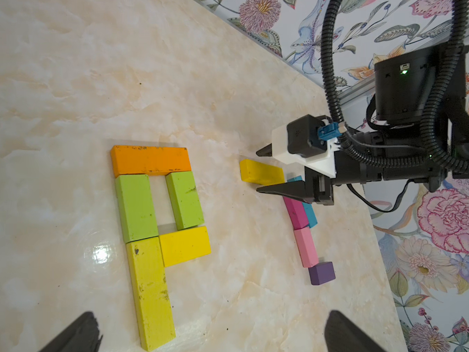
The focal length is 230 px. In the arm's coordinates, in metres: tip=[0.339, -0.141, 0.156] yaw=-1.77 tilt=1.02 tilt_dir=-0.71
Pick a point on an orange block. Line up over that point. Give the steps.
Orange block: pixel (151, 159)
Spot straight below the gripper: (109, 307)
Offset right in the image ≈ 0.018 m
Offset up in the image ≈ 0.133 m
Image right, in the arm's axes = (cos(yaw), sin(yaw)) = (cos(-1.77), sin(-1.77)) = (-0.198, -0.980)
Image up, in the arm's axes = (-sin(yaw), cos(yaw)) = (0.980, -0.198)
Move = offset right × image right + offset up × image up = 0.018 × (-0.198, -0.980) + 0.133 × (0.980, -0.198) = (0.127, -0.044) m
Goal = tip + move = (0.339, -0.141) + (0.127, -0.044) = (0.466, -0.185) m
Distance to move = √(0.127² + (-0.044)²) = 0.134 m
Lined up before moving (within 0.02 m)? 0.134 ≥ 0.02, so no
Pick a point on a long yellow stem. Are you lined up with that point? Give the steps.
Long yellow stem: pixel (151, 293)
Spot straight below the gripper: (109, 307)
Offset right in the image ≈ 0.031 m
Offset up in the image ≈ 0.010 m
Image right, in the arm's axes = (cos(yaw), sin(yaw)) = (cos(-1.77), sin(-1.77)) = (-0.198, -0.980)
Image up, in the arm's axes = (-sin(yaw), cos(yaw)) = (0.980, -0.198)
Move = offset right × image right + offset up × image up = 0.031 × (-0.198, -0.980) + 0.010 × (0.980, -0.198) = (0.004, -0.032) m
Goal = tip + move = (0.339, -0.141) + (0.004, -0.032) = (0.343, -0.173) m
Distance to move = √(0.004² + (-0.032)²) = 0.032 m
Lined up (within 0.02 m)? 0.032 ≥ 0.02, so no
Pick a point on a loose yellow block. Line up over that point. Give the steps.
Loose yellow block: pixel (261, 170)
Spot straight below the gripper: (109, 307)
Offset right in the image ≈ 0.194 m
Offset up in the image ≈ 0.174 m
Image right, in the arm's axes = (cos(yaw), sin(yaw)) = (cos(-1.77), sin(-1.77)) = (-0.198, -0.980)
Image up, in the arm's axes = (-sin(yaw), cos(yaw)) = (0.980, -0.198)
Move = offset right × image right + offset up × image up = 0.194 × (-0.198, -0.980) + 0.174 × (0.980, -0.198) = (0.132, -0.225) m
Goal = tip + move = (0.339, -0.141) + (0.132, -0.225) = (0.471, -0.366) m
Distance to move = √(0.132² + (-0.225)²) = 0.261 m
Lined up before moving (within 0.02 m)? 0.261 ≥ 0.02, so no
